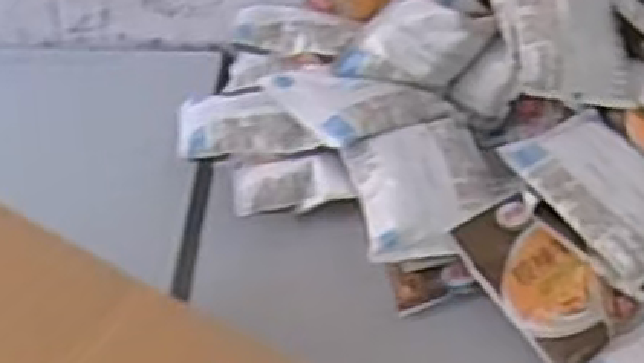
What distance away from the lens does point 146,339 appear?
63.1 centimetres

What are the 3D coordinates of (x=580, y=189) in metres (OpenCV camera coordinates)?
(0.177, 0.006, 0.756)

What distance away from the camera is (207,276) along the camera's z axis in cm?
79.6

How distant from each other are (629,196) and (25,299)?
39.2cm

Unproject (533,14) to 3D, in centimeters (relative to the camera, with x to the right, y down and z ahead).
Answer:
(15.3, -12.1, 79.6)

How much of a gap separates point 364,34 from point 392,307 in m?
0.206

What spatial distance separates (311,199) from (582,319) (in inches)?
8.40

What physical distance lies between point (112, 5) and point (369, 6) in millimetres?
220

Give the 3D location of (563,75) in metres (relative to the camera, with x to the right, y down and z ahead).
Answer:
(0.171, -0.075, 0.778)

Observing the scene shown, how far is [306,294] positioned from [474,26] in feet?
0.780

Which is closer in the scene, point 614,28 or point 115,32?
point 614,28

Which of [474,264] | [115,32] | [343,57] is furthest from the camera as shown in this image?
[115,32]

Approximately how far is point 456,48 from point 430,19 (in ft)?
0.097

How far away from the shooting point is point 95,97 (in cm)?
119.8

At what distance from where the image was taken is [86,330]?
63.9 centimetres

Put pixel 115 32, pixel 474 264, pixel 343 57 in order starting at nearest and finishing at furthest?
1. pixel 474 264
2. pixel 343 57
3. pixel 115 32

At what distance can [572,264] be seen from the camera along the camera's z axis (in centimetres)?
75.3

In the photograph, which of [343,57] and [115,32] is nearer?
[343,57]

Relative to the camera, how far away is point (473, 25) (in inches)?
33.06

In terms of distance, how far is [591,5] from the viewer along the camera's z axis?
2.629ft

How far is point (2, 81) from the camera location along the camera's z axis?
1162mm

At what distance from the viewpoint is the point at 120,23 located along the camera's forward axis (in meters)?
0.961
